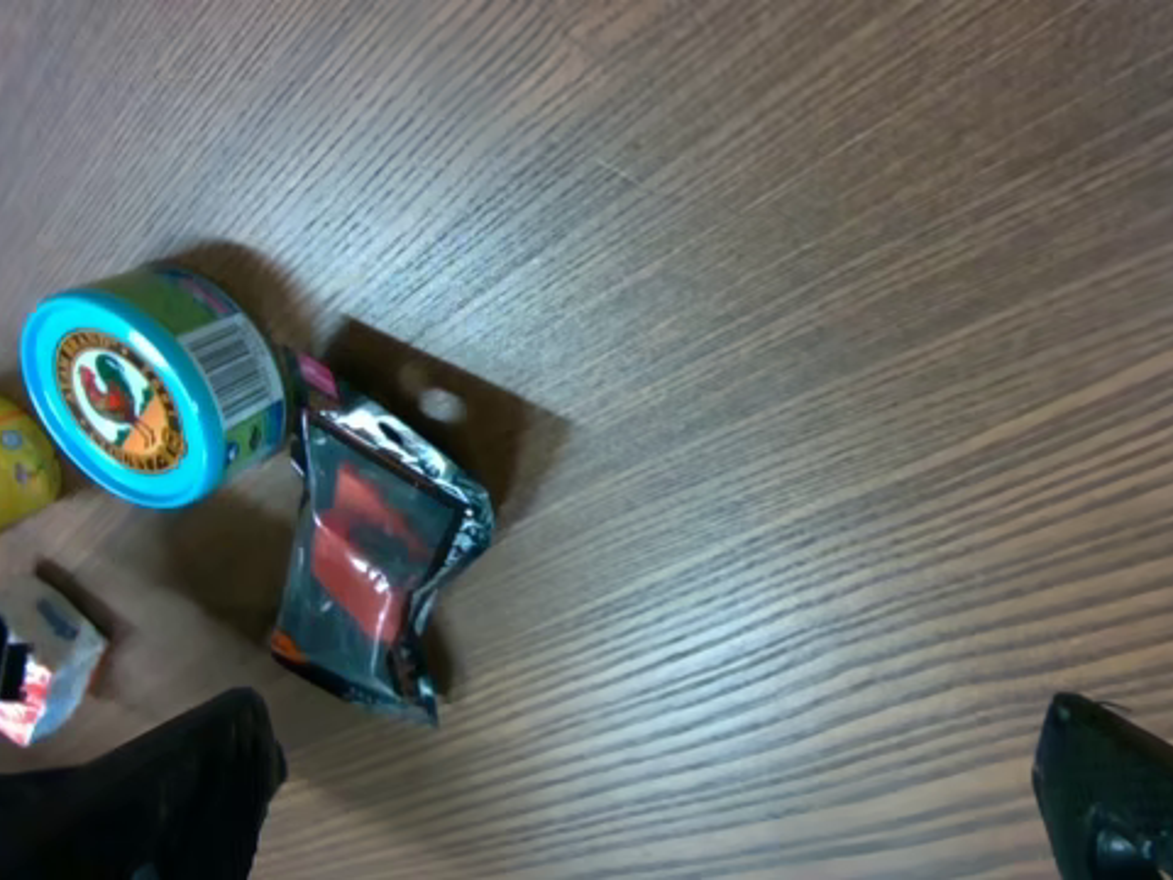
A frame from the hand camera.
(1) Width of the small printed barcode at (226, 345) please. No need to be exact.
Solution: 0.02 m
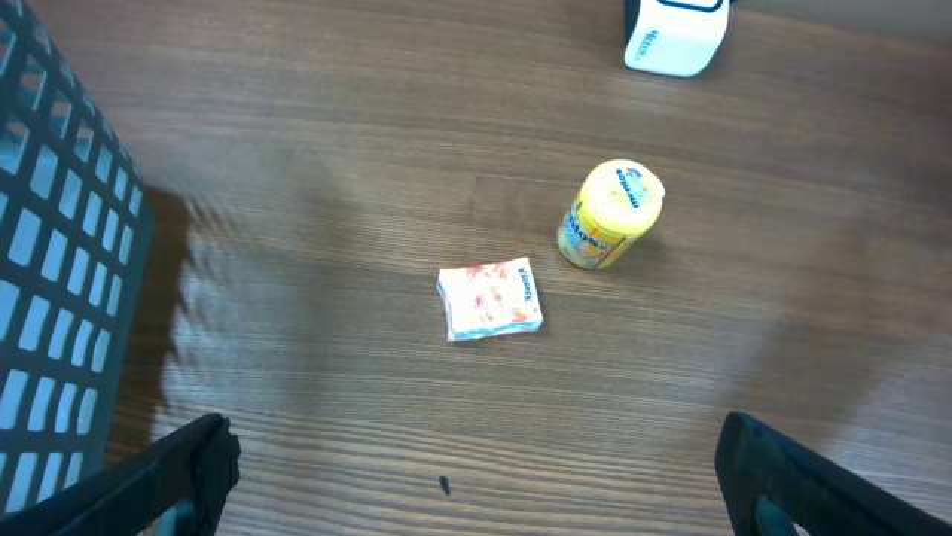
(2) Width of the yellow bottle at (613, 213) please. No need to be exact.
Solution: 0.05 m
